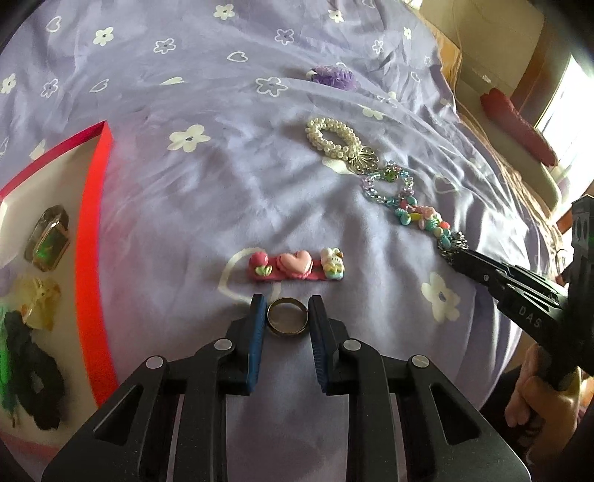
(1) what depth is the bed at (208, 207) at
I need it in cm.
Solution: 15.4 centimetres
(2) Depth to the spot at pixel (297, 198), please. I need it in cm.
Solution: 17.2 centimetres
(3) The spot at pixel (416, 157) is how far from the camera, in cm?
Solution: 24.8 centimetres
(4) does the spot at pixel (207, 283) exceed 6 centimetres in distance from the camera
Return a boolean.
Solution: True
